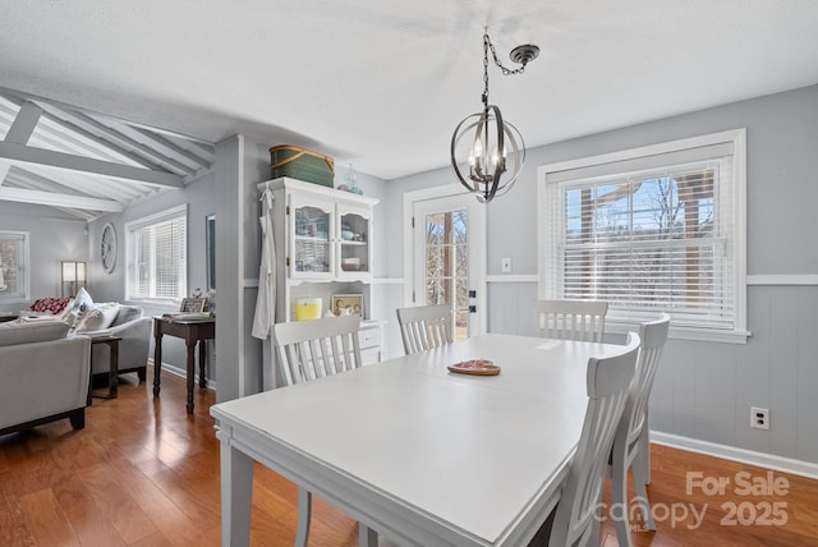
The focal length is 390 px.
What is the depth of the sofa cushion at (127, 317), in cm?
455.1
